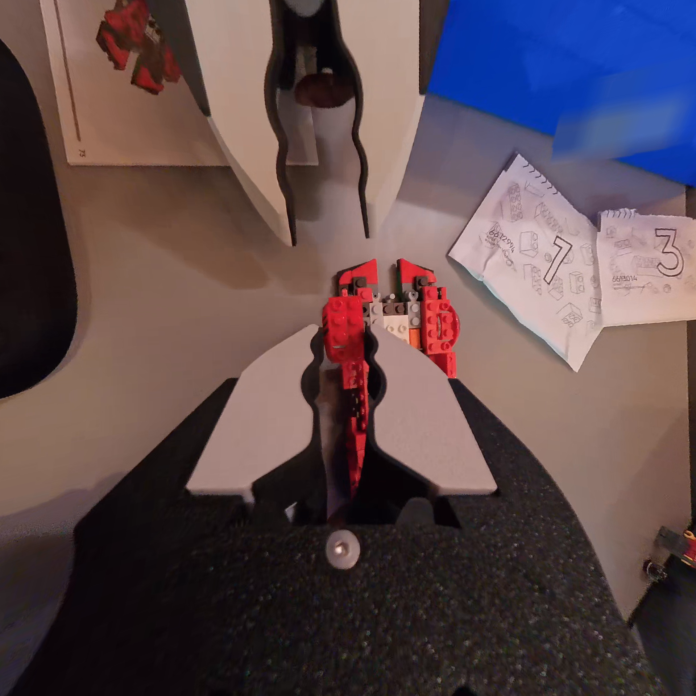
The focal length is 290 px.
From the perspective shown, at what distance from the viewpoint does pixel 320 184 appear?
0.581ft

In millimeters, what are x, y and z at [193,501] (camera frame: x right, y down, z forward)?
(-32, 32, 61)

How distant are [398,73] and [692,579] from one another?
0.393m

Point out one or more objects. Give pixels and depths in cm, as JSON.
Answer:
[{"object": "open instruction booklet", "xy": [124, 94], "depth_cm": 15.2}]

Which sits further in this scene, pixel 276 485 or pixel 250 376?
pixel 250 376

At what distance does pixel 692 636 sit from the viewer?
20.9 cm

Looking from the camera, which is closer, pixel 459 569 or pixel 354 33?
pixel 459 569

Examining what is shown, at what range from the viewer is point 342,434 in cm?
18.2

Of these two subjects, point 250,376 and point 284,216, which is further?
point 284,216

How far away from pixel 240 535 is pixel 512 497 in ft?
0.178

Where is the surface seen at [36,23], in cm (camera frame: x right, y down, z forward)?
(-15.3, -15.9, 14.4)

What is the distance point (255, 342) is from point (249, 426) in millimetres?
99

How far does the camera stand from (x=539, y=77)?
0.558ft

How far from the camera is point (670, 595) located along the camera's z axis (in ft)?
0.752

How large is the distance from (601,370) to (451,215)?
6.69 inches

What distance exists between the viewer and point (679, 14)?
0.421 feet

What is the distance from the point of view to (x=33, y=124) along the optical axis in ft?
0.456

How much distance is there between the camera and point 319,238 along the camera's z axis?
177 mm
